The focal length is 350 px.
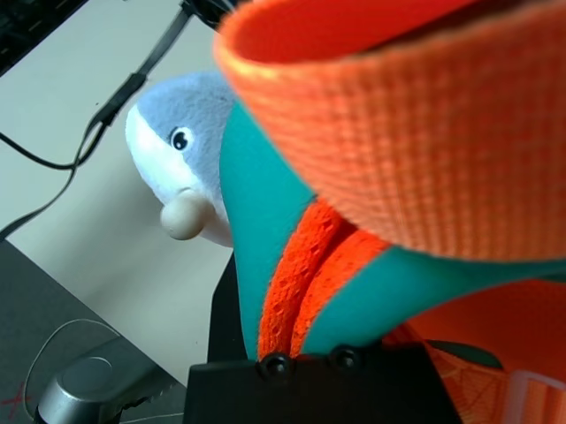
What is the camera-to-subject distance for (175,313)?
34.2 centimetres

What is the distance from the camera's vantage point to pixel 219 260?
357mm

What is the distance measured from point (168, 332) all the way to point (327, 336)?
0.30m

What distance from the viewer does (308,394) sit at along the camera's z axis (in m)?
0.06

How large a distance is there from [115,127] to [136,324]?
287 millimetres

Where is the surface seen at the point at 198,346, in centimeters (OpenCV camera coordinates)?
(-7.3, 12.4, 32.0)

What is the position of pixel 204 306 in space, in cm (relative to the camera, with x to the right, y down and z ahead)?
(-7.1, 9.2, 33.8)

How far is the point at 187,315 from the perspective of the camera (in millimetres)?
337

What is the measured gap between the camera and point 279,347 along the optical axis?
0.231ft

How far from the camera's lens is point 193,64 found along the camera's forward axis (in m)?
0.50

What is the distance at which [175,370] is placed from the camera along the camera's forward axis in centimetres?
31.5

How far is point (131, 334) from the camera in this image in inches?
13.46

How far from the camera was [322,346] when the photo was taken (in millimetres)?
68

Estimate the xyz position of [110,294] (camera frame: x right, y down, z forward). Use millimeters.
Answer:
(-178, 88, 367)
